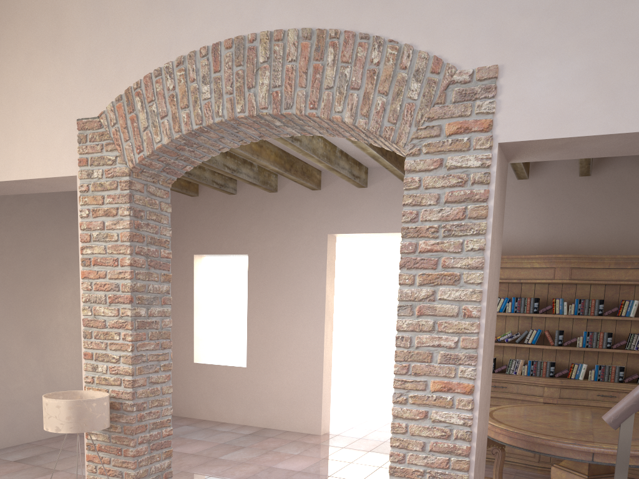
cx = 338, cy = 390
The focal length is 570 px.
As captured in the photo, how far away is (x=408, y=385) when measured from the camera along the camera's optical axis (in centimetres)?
294

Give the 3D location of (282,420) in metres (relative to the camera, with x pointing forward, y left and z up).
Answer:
(6.65, 0.66, -0.35)

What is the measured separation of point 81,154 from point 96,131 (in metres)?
0.19

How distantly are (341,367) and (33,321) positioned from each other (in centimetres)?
494

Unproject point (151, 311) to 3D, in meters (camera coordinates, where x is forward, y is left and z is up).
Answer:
(3.79, 1.25, 0.53)

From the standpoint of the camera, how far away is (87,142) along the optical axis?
3606 millimetres

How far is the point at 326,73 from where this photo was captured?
2.92 m

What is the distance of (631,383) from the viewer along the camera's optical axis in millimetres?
4947

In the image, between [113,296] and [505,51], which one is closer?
[505,51]

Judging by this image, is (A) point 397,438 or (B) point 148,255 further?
(B) point 148,255

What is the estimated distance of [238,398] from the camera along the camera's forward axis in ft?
22.5

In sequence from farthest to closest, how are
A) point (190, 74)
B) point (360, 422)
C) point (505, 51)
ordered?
point (360, 422), point (190, 74), point (505, 51)

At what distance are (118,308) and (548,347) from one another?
3624mm

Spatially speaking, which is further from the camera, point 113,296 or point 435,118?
point 113,296

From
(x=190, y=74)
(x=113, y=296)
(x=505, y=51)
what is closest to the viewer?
(x=505, y=51)

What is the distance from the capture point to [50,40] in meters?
3.63

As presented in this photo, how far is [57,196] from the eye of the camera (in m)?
5.71

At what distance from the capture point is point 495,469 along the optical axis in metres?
4.47

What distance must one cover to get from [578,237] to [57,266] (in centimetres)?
511

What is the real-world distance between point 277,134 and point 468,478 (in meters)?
2.33

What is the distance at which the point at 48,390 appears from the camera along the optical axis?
5818 mm

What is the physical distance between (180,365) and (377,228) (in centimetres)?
303

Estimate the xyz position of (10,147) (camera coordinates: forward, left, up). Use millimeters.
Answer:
(3885, 2256, 1670)
